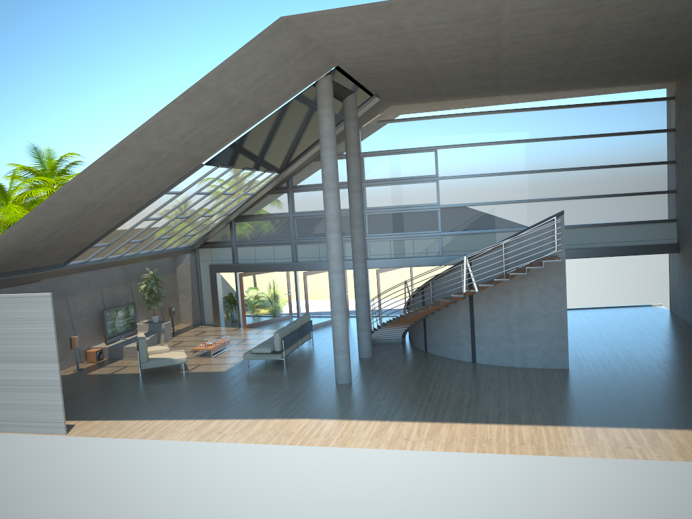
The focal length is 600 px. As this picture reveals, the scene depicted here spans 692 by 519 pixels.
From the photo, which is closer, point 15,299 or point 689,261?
point 15,299

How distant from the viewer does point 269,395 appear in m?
13.2

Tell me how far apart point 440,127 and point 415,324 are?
6497 millimetres

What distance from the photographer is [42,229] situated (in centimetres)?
1232

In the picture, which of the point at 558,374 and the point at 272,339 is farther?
the point at 272,339

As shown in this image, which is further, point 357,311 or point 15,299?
point 357,311

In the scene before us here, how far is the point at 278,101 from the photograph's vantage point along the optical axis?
13075 millimetres

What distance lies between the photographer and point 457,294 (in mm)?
13604

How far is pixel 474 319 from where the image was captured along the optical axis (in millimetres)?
14612

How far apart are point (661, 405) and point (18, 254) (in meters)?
13.3

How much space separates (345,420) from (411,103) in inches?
432

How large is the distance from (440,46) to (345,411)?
756cm

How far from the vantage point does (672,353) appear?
14459 mm

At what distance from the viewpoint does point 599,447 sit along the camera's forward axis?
31.0 feet

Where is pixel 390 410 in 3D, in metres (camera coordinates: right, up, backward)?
(0.88, -2.96, -11.74)

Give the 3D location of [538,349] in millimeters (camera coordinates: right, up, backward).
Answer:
(4456, -2075, -13890)

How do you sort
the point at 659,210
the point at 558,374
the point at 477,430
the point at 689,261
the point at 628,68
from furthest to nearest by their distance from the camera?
the point at 659,210 > the point at 689,261 > the point at 628,68 > the point at 558,374 > the point at 477,430

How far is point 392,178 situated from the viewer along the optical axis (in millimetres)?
19343

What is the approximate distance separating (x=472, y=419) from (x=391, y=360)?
4.71m

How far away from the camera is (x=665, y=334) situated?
16449 mm

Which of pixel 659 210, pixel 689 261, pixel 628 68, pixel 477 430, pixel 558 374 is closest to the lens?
pixel 477 430

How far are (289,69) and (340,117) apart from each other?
5.10 meters

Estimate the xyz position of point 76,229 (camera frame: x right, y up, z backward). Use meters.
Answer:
(-6.05, 0.68, -13.46)
